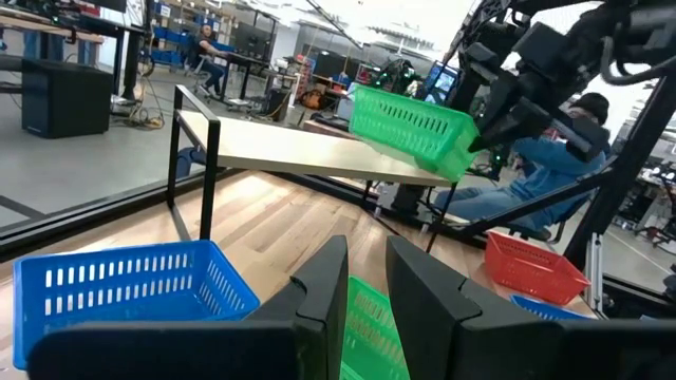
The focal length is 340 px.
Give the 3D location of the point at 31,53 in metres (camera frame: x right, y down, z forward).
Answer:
(-2.740, -1.240, 3.003)

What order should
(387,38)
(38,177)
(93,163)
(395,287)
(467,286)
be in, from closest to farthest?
(467,286)
(395,287)
(38,177)
(93,163)
(387,38)

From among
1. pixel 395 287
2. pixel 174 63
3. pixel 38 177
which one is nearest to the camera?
pixel 395 287

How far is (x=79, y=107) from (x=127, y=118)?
838mm

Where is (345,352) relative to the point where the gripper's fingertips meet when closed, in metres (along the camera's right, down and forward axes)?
(-0.004, 0.140, 0.230)

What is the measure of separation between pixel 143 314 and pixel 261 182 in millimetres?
439

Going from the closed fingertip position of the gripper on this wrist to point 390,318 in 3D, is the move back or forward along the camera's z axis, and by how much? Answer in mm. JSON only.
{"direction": "forward", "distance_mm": 236}

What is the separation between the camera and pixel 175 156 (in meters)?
0.499

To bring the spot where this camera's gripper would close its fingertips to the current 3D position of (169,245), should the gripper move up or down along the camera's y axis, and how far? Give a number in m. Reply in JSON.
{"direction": "down", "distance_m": 0.031}

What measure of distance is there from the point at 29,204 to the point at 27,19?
6.049ft

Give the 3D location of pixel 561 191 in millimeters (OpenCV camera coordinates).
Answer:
(443, -3, 680)

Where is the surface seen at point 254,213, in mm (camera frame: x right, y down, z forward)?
(-146, 35, 581)

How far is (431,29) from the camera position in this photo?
358.2 centimetres

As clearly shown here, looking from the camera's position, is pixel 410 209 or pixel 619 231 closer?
pixel 410 209

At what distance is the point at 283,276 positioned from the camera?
43.5 centimetres

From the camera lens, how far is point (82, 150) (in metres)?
2.788

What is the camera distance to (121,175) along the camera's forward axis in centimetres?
257.4

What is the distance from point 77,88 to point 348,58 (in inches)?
100.43

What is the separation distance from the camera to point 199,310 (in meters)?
0.335

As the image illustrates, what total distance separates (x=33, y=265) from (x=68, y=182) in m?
2.542

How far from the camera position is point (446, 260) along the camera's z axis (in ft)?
2.061

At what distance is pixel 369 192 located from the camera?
2.572ft

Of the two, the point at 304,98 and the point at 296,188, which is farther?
the point at 304,98

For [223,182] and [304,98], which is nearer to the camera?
[223,182]

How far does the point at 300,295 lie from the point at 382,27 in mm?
4088

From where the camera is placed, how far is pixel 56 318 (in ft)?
0.905

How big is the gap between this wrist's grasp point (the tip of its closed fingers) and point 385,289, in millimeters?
385
